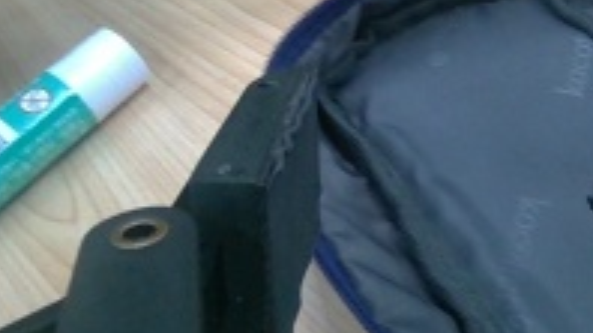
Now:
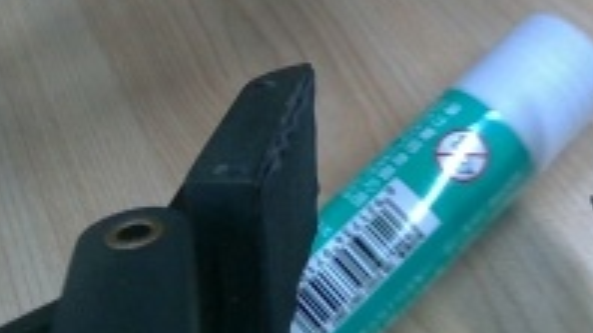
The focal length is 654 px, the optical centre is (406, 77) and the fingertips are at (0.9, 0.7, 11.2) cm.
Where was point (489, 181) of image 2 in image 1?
[52, 112]
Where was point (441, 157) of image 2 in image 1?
[23, 103]
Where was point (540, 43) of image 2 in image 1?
[99, 44]
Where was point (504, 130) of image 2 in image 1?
[63, 87]
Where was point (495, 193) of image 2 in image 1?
[58, 119]
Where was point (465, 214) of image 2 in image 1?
[37, 131]
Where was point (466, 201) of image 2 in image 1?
[36, 124]
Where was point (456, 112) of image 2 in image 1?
[37, 82]
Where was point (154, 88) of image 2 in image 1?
out of view
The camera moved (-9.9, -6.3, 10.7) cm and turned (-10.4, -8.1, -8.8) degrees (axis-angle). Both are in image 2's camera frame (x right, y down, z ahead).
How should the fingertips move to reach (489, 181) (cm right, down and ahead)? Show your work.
In image 1: (52, 112)
Lens distortion: small
Corrected for the turn = (52, 112) rotated by (10.4, 8.1, 8.8) degrees = (168, -51)
Disparity in x = 168 − 489 = -321 px
Pixels from centre = 168 − 406 = -238 px
Depth = (focal length × move right − pixels from centre × move ahead) ÷ disparity = (654 × (-9.9) − (-238) × 10.7) ÷ (-321) = (-6474.6 − (-2546.6)) ÷ (-321) = -3928 ÷ (-321) = 12.2 cm
Right of the camera = (x − centre x) × depth ÷ focal length = (489 − 406) × 12.2 ÷ 654 = 1.5 cm
Down from the camera = (y − centre y) × depth ÷ focal length = (181 − 77) × 12.2 ÷ 654 = 1.9 cm
From the fingertips = (right, down, depth) − fingertips = (1.5, 1.9, 12.2) − (0.9, 0.7, 11.2) = (0.6, 1.2, 1.0) cm
Between the fingers? maybe
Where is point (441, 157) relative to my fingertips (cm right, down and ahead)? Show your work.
In image 1: (23, 103)
Lens distortion: small
Corrected for the turn = (23, 103) rotated by (10.4, 8.1, 8.8) degrees = (142, -63)
Disparity in x = 142 − 441 = -299 px
Pixels from centre = 142 − 406 = -264 px
Depth = (focal length × move right − pixels from centre × move ahead) ÷ disparity = (654 × (-9.9) − (-264) × 10.7) ÷ (-299) = (-6474.6 − (-2824.8)) ÷ (-299) = -3649.8 ÷ (-299) = 12.2 cm
Right of the camera = (x − centre x) × depth ÷ focal length = (441 − 406) × 12.2 ÷ 654 = 0.7 cm
Down from the camera = (y − centre y) × depth ÷ focal length = (157 − 77) × 12.2 ÷ 654 = 1.5 cm
From the fingertips = (right, down, depth) − fingertips = (0.7, 1.5, 12.2) − (0.9, 0.7, 11.2) = (-0.2, 0.8, 1.0) cm
Between the fingers? maybe
